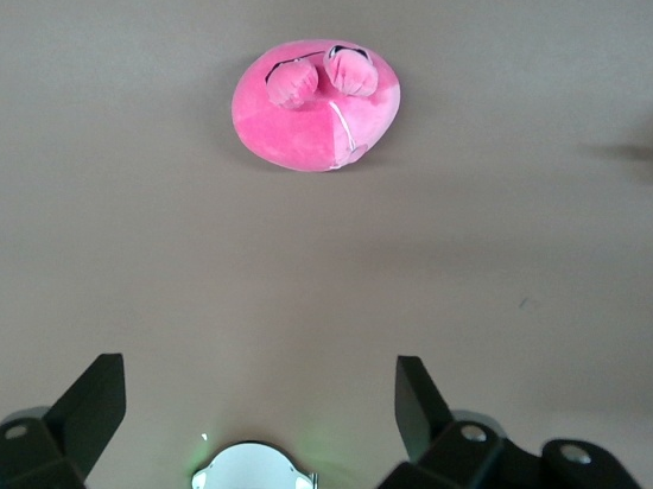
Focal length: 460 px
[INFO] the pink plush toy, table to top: 19.1 centimeters
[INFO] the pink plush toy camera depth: 46.4 centimeters
